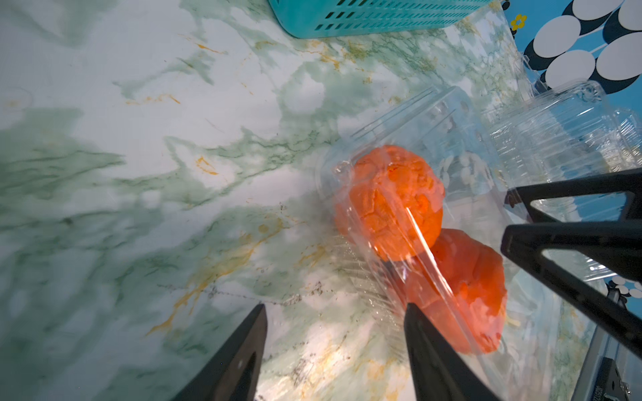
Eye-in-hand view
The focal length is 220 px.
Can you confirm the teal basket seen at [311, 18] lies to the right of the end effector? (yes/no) No.
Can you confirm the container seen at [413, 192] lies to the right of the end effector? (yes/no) Yes.
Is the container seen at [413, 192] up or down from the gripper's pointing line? It's up.
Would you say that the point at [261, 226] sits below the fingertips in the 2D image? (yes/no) No.
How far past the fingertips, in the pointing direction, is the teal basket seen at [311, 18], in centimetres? 13.0 cm from the fingertips.
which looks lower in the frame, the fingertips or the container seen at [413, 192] In the frame, the fingertips appear lower than the container seen at [413, 192].
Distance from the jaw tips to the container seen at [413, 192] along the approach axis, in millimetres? The container seen at [413, 192] is 55 mm ahead.
